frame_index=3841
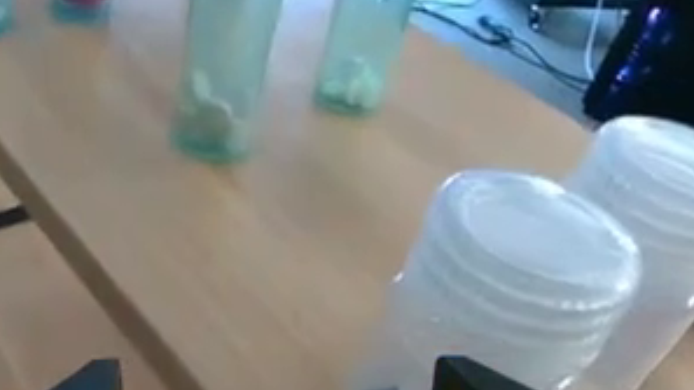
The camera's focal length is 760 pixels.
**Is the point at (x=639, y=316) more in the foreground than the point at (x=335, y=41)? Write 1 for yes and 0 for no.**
1

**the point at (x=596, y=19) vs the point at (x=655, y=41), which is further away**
the point at (x=596, y=19)

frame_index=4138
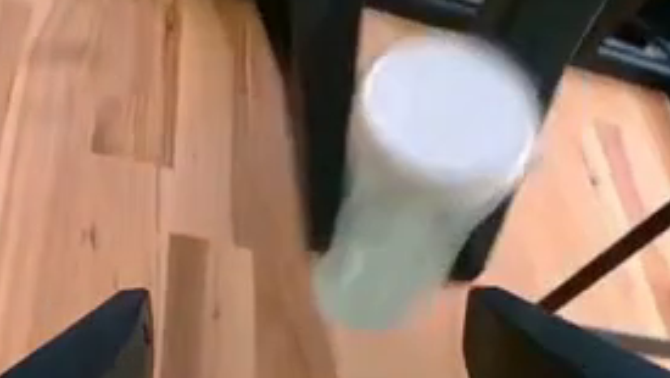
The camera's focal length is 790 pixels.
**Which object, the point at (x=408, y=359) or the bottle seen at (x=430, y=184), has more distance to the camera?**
the point at (x=408, y=359)

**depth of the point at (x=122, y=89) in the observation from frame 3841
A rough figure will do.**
0.24 m

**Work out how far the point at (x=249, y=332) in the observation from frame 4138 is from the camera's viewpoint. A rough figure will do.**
0.37 m

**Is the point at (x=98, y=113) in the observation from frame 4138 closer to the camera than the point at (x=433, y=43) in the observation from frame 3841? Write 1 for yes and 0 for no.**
0

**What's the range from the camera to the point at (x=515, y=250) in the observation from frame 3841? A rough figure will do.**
0.12 m

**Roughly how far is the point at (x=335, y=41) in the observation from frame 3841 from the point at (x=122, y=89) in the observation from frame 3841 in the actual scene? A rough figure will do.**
0.07 m

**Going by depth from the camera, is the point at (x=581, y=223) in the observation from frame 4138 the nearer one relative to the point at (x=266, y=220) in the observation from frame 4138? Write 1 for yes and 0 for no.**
0

